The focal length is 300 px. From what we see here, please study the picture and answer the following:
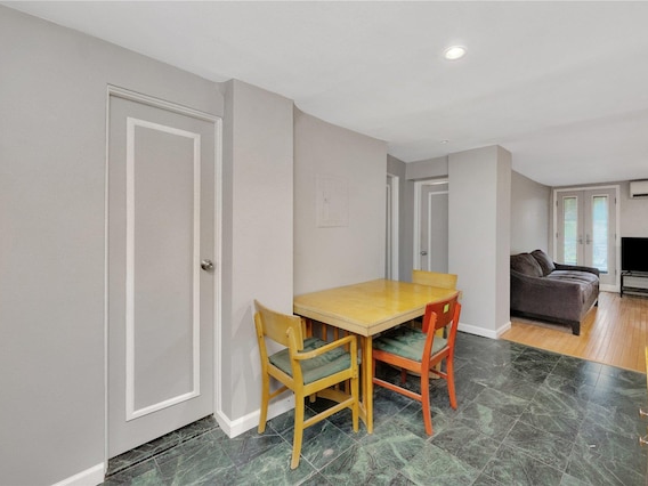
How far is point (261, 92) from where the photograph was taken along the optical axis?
2.10 m

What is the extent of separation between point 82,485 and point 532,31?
318 centimetres

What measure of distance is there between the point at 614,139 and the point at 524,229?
2.45 metres

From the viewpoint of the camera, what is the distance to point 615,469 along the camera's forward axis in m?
1.56

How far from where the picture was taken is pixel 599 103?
2230 mm

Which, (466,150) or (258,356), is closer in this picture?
(258,356)

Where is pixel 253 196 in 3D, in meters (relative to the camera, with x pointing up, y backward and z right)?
(0.31, -2.05, -0.46)

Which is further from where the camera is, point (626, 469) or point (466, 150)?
point (466, 150)

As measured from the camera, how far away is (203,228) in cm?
206

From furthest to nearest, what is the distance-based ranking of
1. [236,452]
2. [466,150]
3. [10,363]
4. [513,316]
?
1. [513,316]
2. [466,150]
3. [236,452]
4. [10,363]

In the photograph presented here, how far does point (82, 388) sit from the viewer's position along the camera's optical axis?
5.27 ft

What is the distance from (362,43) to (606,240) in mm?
7310

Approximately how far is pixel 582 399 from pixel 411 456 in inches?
60.8

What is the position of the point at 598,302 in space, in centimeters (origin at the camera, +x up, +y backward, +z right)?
(-107, -520, 493)

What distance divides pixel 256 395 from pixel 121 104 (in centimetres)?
195

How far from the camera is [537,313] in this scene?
155 inches

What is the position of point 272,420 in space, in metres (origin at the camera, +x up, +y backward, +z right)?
(-1.23, -2.13, -0.35)

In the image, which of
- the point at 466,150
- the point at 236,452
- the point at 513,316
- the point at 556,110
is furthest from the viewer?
the point at 513,316

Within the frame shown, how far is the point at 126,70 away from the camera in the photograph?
5.64 ft

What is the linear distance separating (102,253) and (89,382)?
0.66m

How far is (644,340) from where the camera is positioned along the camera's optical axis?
3.37 m

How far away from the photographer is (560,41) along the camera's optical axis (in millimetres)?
1513

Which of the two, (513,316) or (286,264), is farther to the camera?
(513,316)
